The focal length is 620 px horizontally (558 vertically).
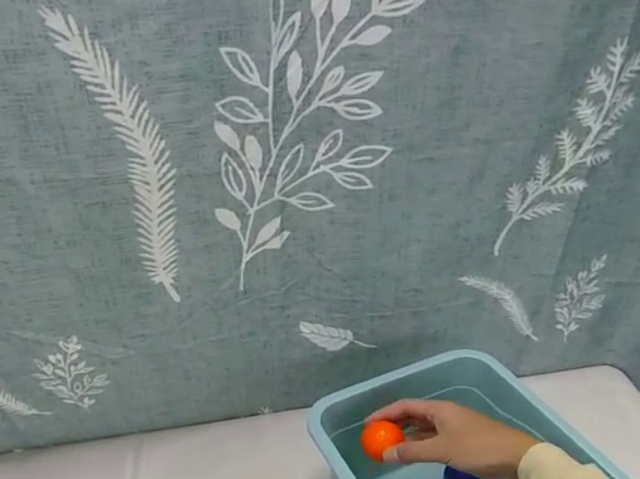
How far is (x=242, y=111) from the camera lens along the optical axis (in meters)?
0.557

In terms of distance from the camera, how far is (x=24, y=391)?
682 millimetres

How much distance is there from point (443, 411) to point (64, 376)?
41.6cm

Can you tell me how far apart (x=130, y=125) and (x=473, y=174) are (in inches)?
13.28

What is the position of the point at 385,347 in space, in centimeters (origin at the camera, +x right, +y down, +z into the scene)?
(8.4, 15.2, 78.1)

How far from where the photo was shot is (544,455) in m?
0.482

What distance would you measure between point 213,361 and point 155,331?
0.309 feet

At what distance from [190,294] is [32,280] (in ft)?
0.498

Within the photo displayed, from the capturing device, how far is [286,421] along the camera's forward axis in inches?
33.47

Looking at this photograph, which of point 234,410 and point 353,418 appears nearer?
point 353,418

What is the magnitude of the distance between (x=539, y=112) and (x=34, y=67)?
44.9cm

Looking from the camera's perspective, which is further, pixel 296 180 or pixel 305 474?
pixel 305 474

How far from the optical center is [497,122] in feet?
2.025

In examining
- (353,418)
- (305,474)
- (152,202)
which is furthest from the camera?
(305,474)

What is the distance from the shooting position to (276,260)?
66.3 centimetres

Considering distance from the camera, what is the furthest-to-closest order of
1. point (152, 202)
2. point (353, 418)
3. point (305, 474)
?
1. point (305, 474)
2. point (353, 418)
3. point (152, 202)

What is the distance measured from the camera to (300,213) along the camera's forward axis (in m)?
0.638

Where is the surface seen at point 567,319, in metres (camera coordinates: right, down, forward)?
(0.328, 0.118, 0.821)

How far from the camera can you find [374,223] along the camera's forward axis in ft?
2.169

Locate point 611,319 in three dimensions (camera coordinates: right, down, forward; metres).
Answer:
(0.401, 0.123, 0.852)

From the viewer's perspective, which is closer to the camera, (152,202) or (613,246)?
(152,202)

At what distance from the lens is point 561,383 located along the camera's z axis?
0.904m

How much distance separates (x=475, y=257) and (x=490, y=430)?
24.6cm
